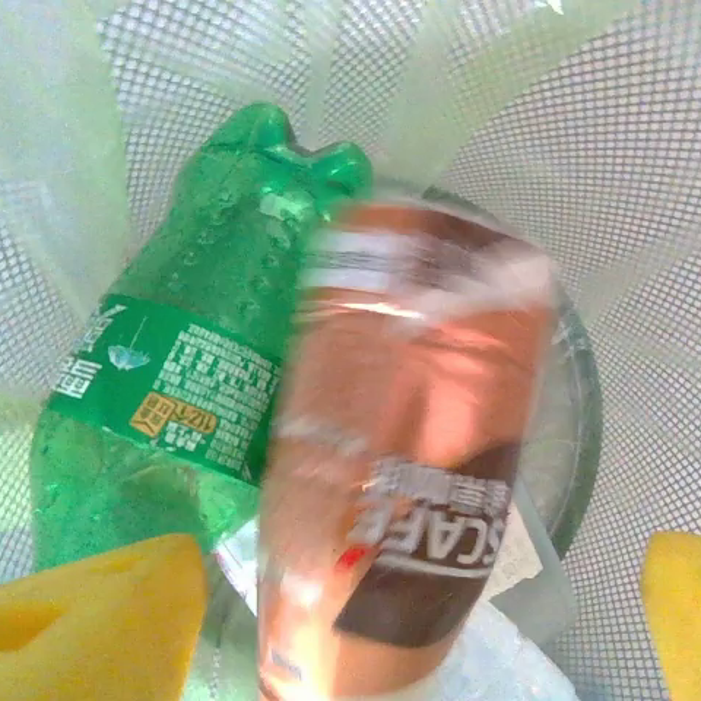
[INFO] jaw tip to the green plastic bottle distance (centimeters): 7.1
